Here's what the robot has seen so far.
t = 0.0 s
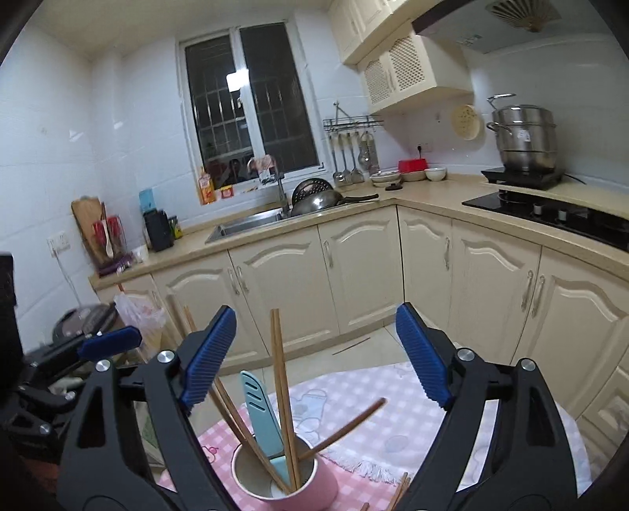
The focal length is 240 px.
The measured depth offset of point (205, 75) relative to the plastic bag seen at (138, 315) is 44 cm.
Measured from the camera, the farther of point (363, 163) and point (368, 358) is point (363, 163).
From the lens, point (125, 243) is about 116 cm away.
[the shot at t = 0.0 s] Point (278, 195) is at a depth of 162 cm.
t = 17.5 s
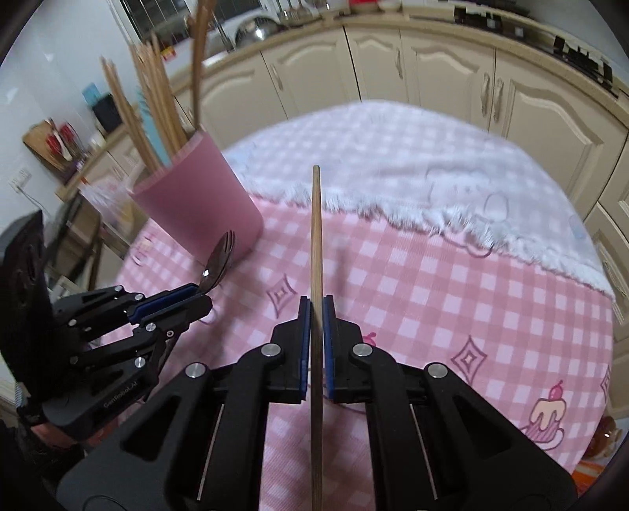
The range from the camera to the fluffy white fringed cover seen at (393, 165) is 23 cm.
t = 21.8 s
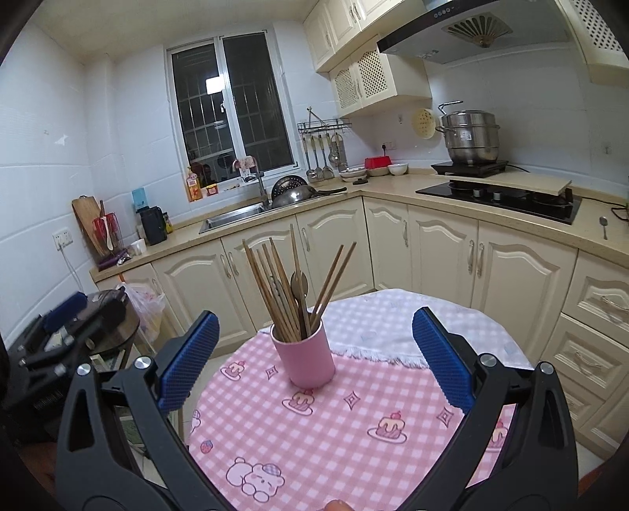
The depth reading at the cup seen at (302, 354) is 32 cm.
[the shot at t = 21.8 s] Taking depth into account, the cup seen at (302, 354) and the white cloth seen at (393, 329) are 20 cm apart.
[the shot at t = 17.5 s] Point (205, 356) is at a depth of 17 cm.
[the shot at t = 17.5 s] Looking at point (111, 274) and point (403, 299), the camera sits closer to point (403, 299).
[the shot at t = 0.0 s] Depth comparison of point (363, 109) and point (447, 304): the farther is point (363, 109).
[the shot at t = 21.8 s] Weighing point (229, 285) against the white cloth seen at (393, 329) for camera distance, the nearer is the white cloth seen at (393, 329).
